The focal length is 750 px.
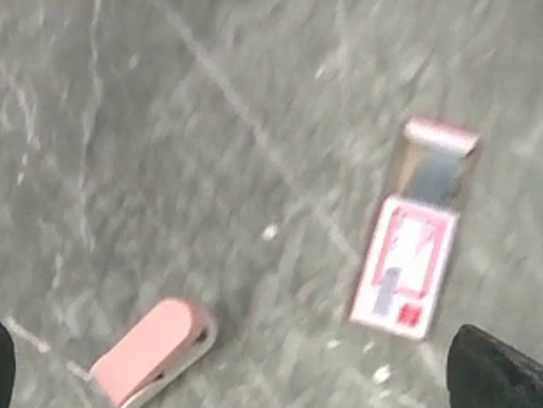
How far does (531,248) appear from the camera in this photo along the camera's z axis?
1.301 ft

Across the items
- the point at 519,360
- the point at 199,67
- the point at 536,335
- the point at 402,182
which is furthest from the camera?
the point at 199,67

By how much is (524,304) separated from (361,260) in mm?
87

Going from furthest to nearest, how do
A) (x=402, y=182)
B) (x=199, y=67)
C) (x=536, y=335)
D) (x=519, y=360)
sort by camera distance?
1. (x=199, y=67)
2. (x=402, y=182)
3. (x=536, y=335)
4. (x=519, y=360)

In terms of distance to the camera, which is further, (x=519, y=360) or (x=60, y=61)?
(x=60, y=61)

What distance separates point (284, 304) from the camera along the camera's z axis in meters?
0.395

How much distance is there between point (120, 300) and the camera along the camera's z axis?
40.0 centimetres

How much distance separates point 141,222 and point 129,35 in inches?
4.54

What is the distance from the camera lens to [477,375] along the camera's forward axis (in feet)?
0.415

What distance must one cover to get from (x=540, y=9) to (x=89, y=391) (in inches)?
12.94

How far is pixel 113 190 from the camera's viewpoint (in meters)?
0.419

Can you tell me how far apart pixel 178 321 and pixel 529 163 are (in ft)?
0.683

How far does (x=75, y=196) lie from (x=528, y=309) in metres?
0.251

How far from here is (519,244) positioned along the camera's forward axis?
39.7cm

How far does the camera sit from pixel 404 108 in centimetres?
42.4

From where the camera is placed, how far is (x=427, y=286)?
0.381m

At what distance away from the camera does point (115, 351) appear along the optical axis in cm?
35.8

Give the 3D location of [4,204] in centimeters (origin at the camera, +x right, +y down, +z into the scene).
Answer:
(-15.0, 0.1, 42.0)

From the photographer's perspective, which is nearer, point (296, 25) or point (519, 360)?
point (519, 360)

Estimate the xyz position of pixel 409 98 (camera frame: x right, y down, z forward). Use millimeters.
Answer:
(77, -58, 426)

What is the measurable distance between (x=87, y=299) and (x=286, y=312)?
10.7 centimetres

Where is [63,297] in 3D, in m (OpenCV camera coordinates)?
(-0.112, 0.050, 0.402)

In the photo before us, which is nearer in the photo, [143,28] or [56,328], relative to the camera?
[56,328]
